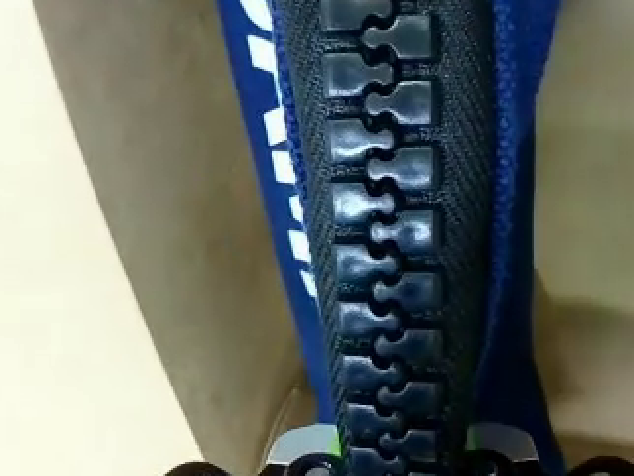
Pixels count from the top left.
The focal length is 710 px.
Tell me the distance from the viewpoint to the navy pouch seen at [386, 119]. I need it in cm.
7.9 centimetres

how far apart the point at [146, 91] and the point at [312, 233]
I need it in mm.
101 millimetres

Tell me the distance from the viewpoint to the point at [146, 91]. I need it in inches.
6.8 inches

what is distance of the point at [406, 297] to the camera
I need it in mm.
87 millimetres

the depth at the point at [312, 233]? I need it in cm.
8.7 centimetres

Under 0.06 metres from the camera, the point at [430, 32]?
no

